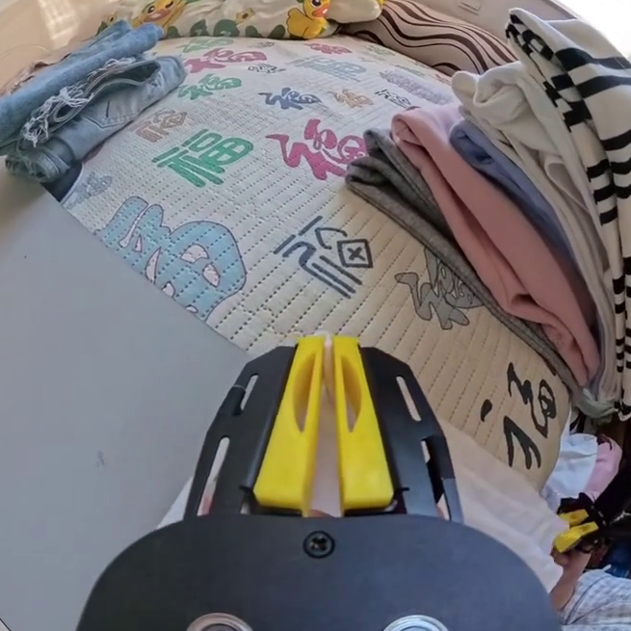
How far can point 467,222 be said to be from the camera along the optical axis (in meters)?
0.27

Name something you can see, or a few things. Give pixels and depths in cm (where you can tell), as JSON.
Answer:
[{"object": "grey board", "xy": [34, 360]}, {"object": "quilted mat", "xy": [265, 178], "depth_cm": 31.5}, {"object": "white short sleeve", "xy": [487, 487], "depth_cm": 19.7}]

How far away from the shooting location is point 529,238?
23.7cm

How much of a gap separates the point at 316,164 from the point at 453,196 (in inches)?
7.20

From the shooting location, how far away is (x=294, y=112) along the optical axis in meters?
0.39

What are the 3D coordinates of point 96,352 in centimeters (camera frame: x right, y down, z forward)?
(-19.9, 3.0, 19.7)

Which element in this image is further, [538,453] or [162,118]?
[162,118]

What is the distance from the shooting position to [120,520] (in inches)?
5.54

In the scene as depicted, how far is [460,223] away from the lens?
27.2 cm

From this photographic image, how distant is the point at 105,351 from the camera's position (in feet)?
0.65

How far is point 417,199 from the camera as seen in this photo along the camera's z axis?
0.30 metres

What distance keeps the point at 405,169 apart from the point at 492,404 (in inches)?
11.19

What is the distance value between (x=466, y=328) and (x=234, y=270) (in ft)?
0.83

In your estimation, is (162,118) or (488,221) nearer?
(488,221)

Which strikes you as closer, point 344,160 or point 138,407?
point 138,407

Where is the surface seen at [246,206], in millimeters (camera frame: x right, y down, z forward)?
(-80, -125, 292)

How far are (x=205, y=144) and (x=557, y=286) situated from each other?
1.638 feet

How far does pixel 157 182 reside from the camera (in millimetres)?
295
